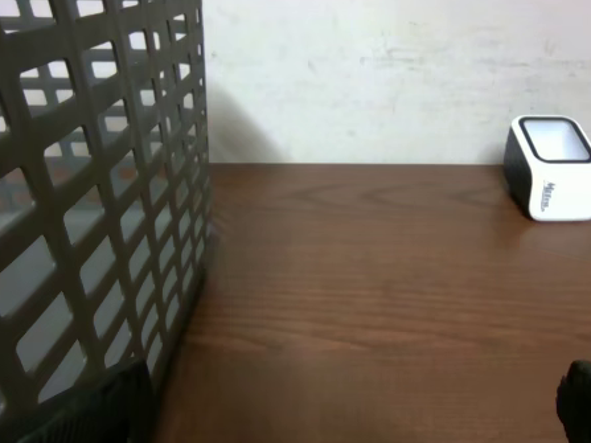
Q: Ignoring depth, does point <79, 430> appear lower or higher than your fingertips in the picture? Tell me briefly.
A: In the picture, point <79, 430> appears lower than the fingertips.
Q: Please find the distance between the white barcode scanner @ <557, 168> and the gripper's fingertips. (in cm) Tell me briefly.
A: Looks like 43.4 cm.
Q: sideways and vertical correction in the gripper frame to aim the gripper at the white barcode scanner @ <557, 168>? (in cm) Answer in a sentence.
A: Shift 21.8 cm to the right and 6.8 cm down.
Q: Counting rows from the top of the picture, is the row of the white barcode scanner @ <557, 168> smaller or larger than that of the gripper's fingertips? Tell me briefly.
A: The row number is smaller for the white barcode scanner @ <557, 168>.
